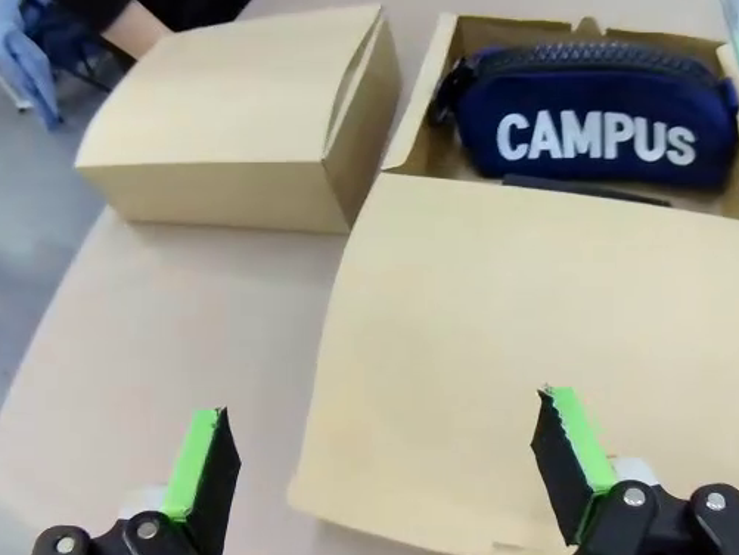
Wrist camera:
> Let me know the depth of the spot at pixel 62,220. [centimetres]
~176.8 cm
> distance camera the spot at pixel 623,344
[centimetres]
~23.8 cm
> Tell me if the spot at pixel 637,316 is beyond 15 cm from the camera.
Yes
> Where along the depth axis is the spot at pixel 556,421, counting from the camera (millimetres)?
~123 mm
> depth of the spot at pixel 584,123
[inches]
~14.2 in
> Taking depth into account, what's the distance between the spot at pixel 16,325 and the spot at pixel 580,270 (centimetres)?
~187.8 cm
